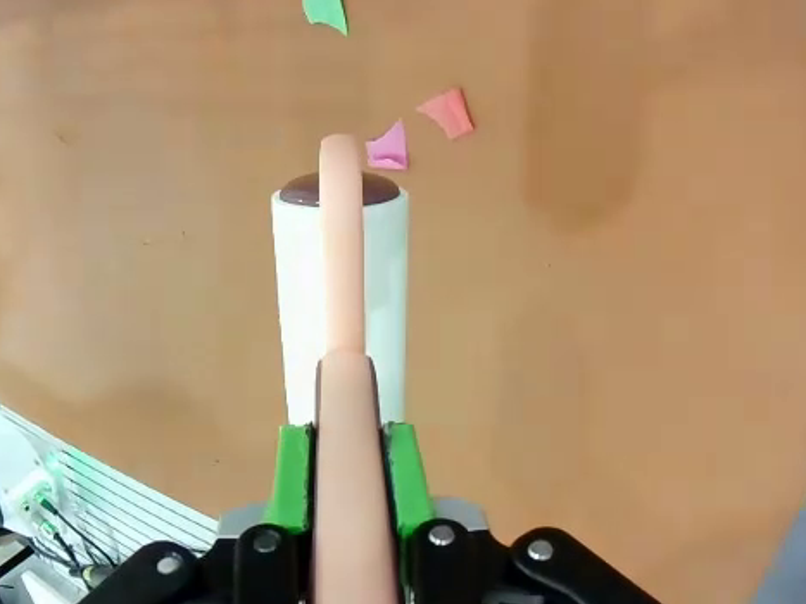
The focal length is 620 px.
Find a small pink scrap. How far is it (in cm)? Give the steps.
Position in the image: (447, 107)
Edge pixels: (437, 95), (458, 137)
Size in pixels = √((458 - 437)² + (137 - 95)²) = 47 px
Real size ≈ 2.7 cm
Distance from the camera = focal length × real size / size in pixels = 620 × 2.7 / 47 = 35.6 cm
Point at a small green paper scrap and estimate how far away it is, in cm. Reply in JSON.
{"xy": [325, 7], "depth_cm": 35.0}
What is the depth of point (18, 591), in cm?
291.7
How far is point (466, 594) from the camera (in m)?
0.098
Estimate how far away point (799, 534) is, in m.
1.110
